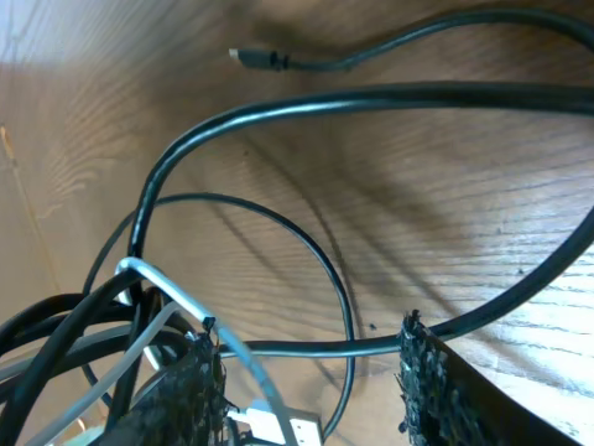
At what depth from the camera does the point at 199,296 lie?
1.160 feet

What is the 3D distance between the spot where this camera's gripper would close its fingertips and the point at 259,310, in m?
0.197

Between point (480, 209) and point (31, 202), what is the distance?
3.004 feet

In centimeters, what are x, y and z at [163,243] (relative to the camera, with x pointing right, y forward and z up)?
(-12.5, 37.9, -1.9)

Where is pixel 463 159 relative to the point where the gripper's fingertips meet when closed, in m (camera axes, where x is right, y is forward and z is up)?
(0.063, 0.056, 0.058)

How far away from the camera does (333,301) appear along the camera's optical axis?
0.227 metres

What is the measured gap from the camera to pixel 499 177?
143mm

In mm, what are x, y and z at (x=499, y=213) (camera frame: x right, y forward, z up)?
(74, 146, 3)

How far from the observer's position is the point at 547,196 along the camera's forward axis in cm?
13.3

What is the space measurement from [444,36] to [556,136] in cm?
5.2

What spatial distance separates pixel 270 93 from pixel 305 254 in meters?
0.092

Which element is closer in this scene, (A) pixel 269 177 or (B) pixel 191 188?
(A) pixel 269 177

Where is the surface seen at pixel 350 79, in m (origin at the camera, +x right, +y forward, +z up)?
(0.024, 0.178, 0.064)

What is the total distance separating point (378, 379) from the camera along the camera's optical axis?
219mm

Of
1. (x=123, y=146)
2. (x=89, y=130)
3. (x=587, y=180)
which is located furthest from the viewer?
(x=89, y=130)

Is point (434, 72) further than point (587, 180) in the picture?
Yes

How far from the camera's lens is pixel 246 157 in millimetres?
249

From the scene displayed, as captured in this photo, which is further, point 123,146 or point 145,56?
point 123,146

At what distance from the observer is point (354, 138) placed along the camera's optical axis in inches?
7.28

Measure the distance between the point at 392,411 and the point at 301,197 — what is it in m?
0.151

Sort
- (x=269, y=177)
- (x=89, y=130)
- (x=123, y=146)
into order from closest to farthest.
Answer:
(x=269, y=177) → (x=123, y=146) → (x=89, y=130)

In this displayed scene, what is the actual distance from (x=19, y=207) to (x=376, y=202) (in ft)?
2.948

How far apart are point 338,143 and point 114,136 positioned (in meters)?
0.292

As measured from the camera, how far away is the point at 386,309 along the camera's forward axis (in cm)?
19.9

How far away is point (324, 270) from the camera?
0.738 ft

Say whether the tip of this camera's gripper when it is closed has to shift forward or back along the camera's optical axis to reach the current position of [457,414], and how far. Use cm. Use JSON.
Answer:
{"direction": "back", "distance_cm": 3.1}

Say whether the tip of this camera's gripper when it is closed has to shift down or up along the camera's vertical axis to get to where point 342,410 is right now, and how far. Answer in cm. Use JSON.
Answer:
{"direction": "down", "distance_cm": 7.9}
